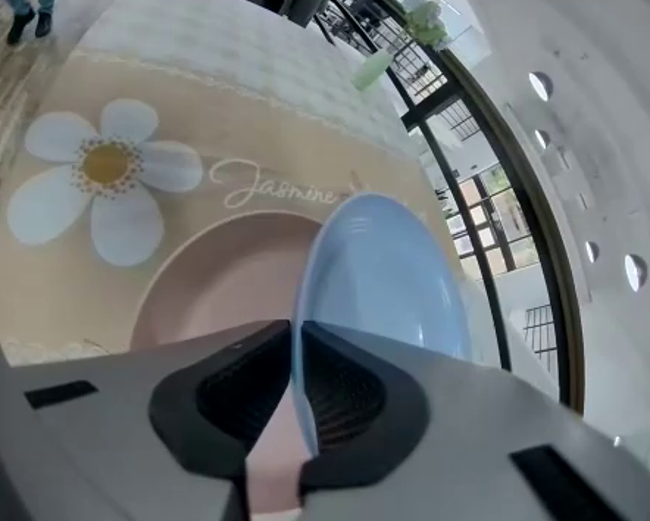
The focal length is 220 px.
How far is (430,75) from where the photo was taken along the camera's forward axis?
3.221 m

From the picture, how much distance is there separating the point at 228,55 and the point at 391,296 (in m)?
0.415

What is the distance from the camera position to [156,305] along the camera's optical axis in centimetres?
12.2

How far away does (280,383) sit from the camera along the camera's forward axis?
0.350 feet

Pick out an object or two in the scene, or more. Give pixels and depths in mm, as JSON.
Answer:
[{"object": "pink plate", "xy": [205, 289], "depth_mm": 155}, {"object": "blue plate", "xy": [384, 278], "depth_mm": 199}]

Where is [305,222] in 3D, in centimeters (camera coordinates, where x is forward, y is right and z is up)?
(21.0, -1.9, 3.6)

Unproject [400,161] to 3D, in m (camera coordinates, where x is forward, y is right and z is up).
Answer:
(0.504, 0.193, 0.239)

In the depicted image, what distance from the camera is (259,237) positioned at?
18.3 cm

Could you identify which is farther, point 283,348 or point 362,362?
point 283,348

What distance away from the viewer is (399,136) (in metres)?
0.559

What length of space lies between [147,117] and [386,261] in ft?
0.922

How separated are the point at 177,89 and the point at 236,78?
100mm

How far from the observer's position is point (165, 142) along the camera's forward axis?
0.546ft

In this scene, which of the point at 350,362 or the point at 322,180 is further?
the point at 322,180

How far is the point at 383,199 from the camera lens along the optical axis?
7.43 inches

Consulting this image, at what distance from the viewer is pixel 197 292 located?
150mm

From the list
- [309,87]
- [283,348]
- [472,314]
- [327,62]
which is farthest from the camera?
[472,314]

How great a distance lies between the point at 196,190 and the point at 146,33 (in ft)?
0.921
